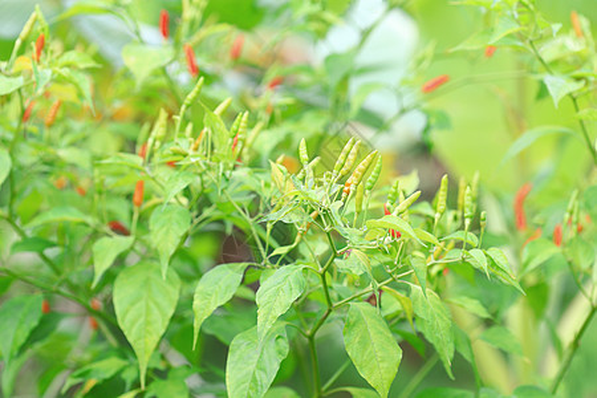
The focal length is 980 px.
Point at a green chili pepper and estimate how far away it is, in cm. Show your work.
Position in the image: (342, 157)
Opposite edges: (333, 177), (352, 137)
Size in pixels = √((352 − 333)² + (177 − 137)²) = 44 px
Actual size ≈ 2.3 cm
Depth = focal length × actual size ÷ size in pixels = 980 × 2.3 ÷ 44 = 51.2 cm
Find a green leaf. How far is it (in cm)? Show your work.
Position in the image: (145, 307)
Opposite edges: (142, 388), (147, 262)
Size in pixels = √((147 − 142)² + (388 − 262)²) = 126 px
Actual size ≈ 7.8 cm
Depth = focal length × actual size ÷ size in pixels = 980 × 7.8 ÷ 126 = 60.7 cm
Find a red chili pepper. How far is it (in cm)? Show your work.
Position in the image: (520, 206)
Opposite edges: (519, 230), (526, 183)
Size in pixels = √((526 − 519)² + (230 − 183)²) = 48 px
Actual size ≈ 3.6 cm
Depth = focal length × actual size ÷ size in pixels = 980 × 3.6 ÷ 48 = 73.5 cm
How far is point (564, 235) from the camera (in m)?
0.673
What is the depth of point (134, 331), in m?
0.597
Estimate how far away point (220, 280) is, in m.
0.566
